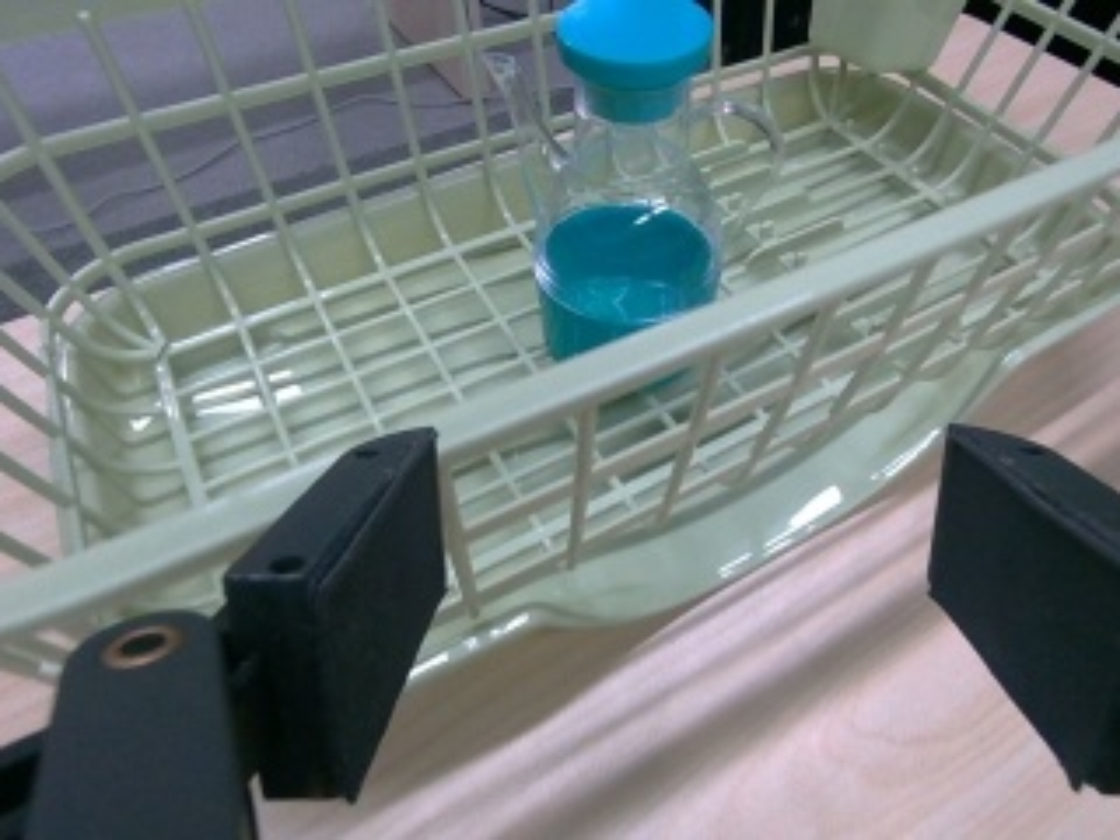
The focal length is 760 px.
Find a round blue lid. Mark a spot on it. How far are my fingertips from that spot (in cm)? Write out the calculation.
Where the fingertips would meet: pixel (694, 470), depth ≈ 11.4 cm
Round blue lid: pixel (631, 43), depth ≈ 19.7 cm
Forward = object depth - fingertip depth = 19.7 - 11.4 = 8.3 cm
Right of the fingertips ≈ -0.9 cm
Down from the fingertips ≈ -10.5 cm
Total distance = √(forward² + right² + down²) = √(8.3² + (-0.9)² + (-10.5)²) = 13.4 cm
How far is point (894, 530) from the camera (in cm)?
28.5
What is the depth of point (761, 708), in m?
0.24
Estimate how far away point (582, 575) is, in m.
0.25
